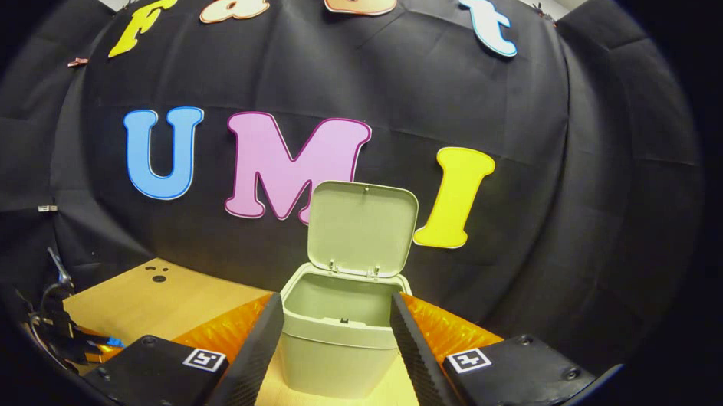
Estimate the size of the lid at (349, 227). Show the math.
Actual span: about 19.2 cm
Endpoints: (309, 221), (411, 236)
Span in the image = sqrt((411 - 309)^2 + (236 - 221)^2) = 103 px
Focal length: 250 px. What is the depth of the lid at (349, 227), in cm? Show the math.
Distance = focal length * actual span / span in the image = 250 * 19.2 / 103 = 46.6 cm
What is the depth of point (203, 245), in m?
0.688
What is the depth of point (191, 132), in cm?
55.6
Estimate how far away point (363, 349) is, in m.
0.266
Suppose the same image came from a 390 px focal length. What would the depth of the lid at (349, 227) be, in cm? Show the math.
Distance = focal length * actual span / span in the image = 390 * 19.2 / 103 = 72.7 cm
